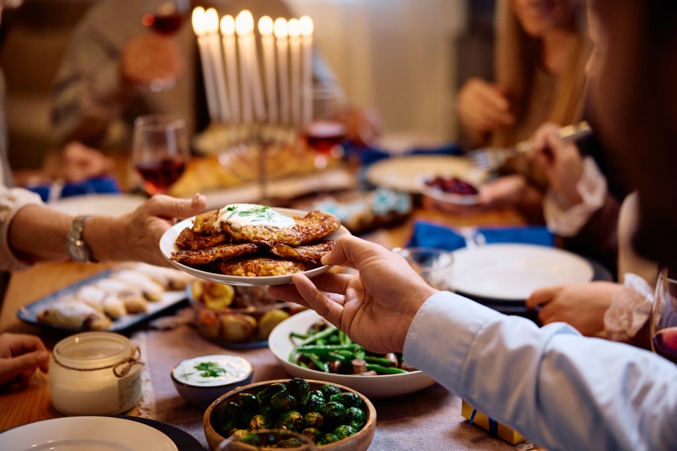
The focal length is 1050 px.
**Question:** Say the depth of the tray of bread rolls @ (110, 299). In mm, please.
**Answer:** About 1384 mm.

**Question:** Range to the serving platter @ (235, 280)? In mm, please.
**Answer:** About 1090 mm.

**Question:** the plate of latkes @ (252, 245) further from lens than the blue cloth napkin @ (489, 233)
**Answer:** No.

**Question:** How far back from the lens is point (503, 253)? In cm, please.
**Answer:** About 159.7 cm.

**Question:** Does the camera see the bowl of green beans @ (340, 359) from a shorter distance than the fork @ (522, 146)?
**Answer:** Yes.

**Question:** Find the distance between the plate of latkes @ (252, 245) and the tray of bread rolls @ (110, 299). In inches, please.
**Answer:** About 13.0 in.

